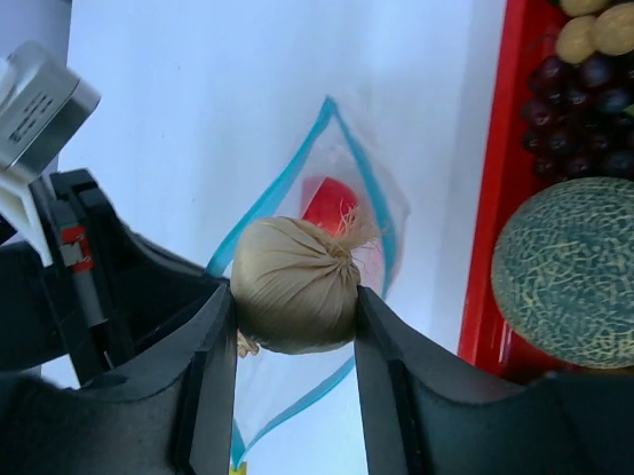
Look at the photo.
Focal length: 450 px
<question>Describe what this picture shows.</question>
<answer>A black gripper holds a tan, onion-like item over an open clear bag with a blue edge and something red inside, on a white surface beside a red container of produce, including dark grapes and a netted melon.</answer>
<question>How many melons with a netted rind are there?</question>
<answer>Just one.</answer>
<question>Give me the depth of the spot at (x=103, y=102). Report lengths in centimetres.</question>
<answer>66.4 centimeters.</answer>
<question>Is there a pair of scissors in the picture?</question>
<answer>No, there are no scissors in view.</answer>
